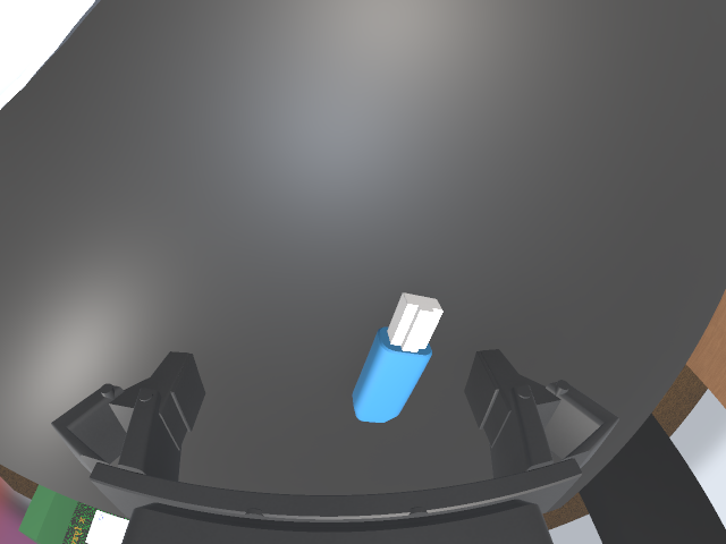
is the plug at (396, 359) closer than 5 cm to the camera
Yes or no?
No.
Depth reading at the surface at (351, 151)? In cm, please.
8.2 cm.
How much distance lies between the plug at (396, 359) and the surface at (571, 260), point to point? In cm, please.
7.2 cm.
